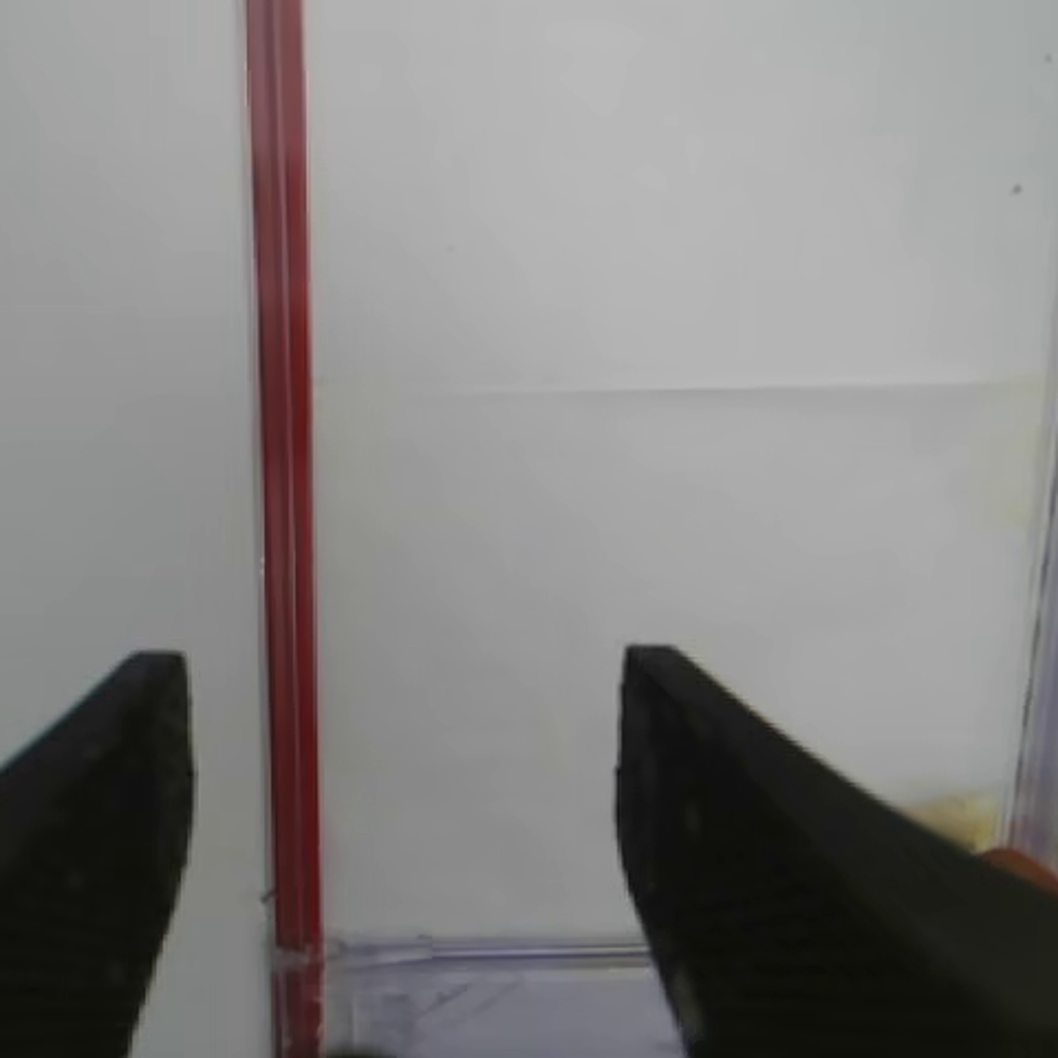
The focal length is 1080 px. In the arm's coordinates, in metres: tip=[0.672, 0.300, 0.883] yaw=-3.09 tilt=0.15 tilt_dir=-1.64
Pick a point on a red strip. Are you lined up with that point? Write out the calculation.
Red strip: pixel (296, 981)
Going straight down, the gripper lands at: (389, 500)
Offset right in the image ~ -0.022 m
Offset up in the image ~ -0.115 m
Image right, in the arm's axes = (cos(yaw), sin(yaw)) = (cos(-3.09), sin(-3.09)) = (-0.999, -0.052)
Image up, in the arm's axes = (-sin(yaw), cos(yaw)) = (0.052, -0.999)
Move = offset right * image right + offset up * image up = -0.022 * (-0.999, -0.052) + (-0.115) * (0.052, -0.999) = (0.016, 0.116) m
New position = tip + move = (0.672, 0.300) + (0.016, 0.116) = (0.688, 0.416) m
Length of the move = sqrt(0.016**2 + 0.116**2) = 0.117 m
Lined up (within 0.02 m)? 0.117 >= 0.02, so no
